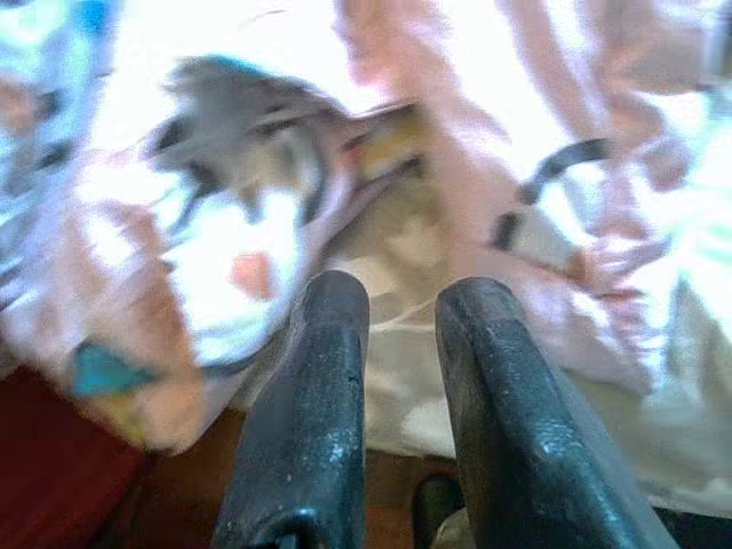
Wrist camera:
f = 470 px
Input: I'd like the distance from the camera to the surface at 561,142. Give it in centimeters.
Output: 21.2 centimeters
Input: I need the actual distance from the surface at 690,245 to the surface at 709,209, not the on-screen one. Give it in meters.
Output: 0.035 meters
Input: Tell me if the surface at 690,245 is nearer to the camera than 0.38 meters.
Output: yep
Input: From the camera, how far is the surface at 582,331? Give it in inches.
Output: 9.3 inches
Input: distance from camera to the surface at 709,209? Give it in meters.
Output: 0.252 meters
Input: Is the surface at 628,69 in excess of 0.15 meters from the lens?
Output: yep
